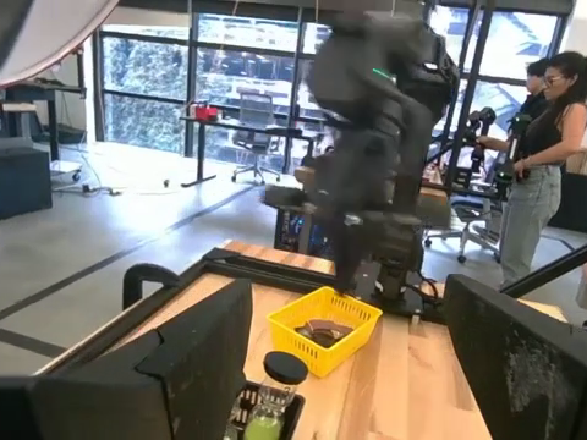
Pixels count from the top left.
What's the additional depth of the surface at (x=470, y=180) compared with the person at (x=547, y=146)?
~1.9 ft.
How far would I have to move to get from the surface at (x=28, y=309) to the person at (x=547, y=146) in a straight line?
~9.2 ft.
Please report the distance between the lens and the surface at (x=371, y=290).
~2.4 ft.
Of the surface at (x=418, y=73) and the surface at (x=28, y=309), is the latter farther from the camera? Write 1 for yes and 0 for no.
1
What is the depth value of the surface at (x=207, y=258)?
~2.7 ft.
